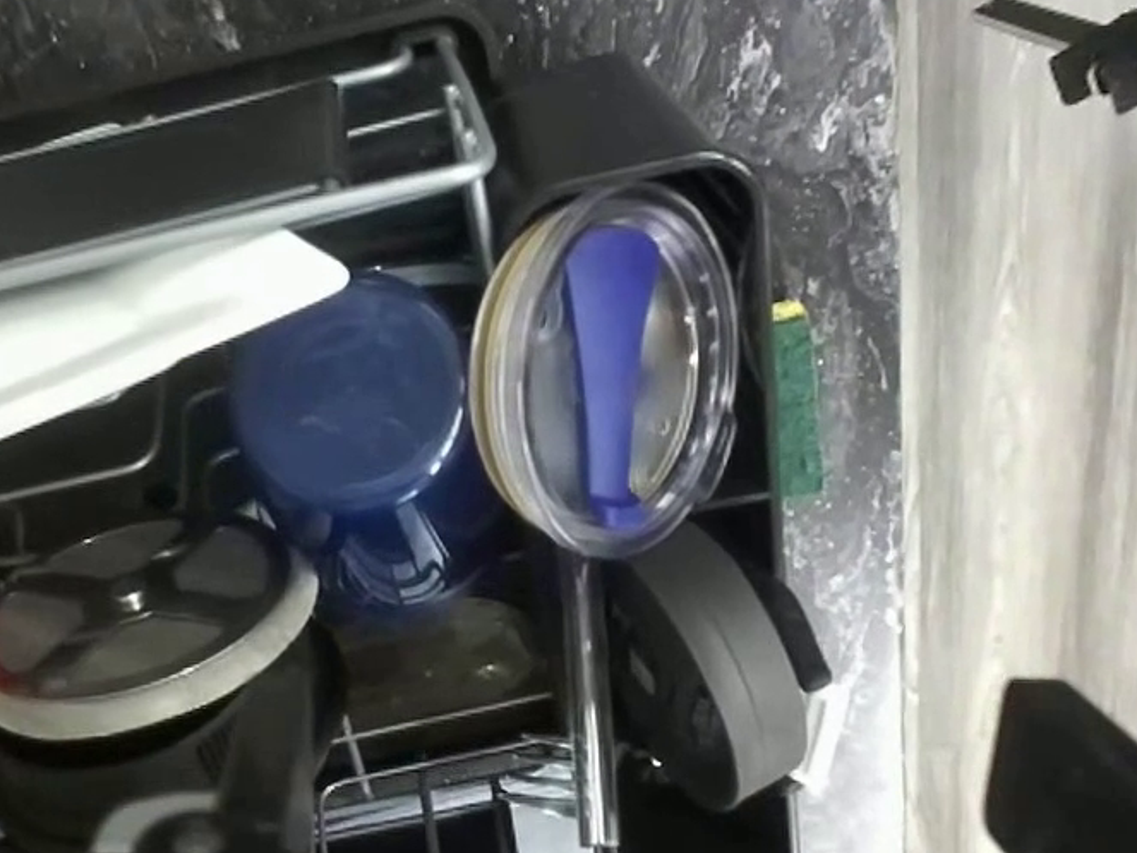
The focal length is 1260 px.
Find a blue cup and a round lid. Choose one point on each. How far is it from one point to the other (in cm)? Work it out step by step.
Blue cup: at (345, 387), depth: about 29.6 cm
Round lid: at (124, 632), depth: about 32.0 cm
Offset across the image: about 8.2 cm
Depth offset = 32.0 - 29.6 = 2.4 cm
Total distance = sqrt(offset across the image^2 + depth offset^2) = sqrt(8.2^2 + 2.4^2) = 8.5 cm
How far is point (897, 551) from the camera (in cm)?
55.7
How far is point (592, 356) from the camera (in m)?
0.302
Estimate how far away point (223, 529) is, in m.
0.349
